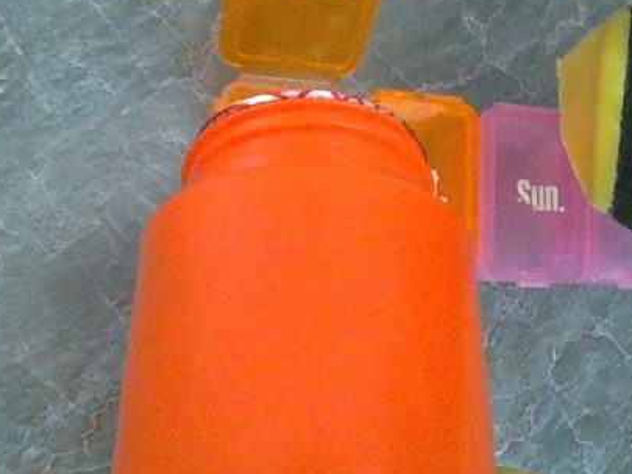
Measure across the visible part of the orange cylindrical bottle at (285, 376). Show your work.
True span ≈ 4.5 cm
Edge pixels: (125, 376), (484, 376)
Span in pixels = 484 - 125 = 359 px
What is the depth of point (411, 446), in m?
0.066
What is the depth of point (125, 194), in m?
0.135
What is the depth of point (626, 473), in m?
0.172
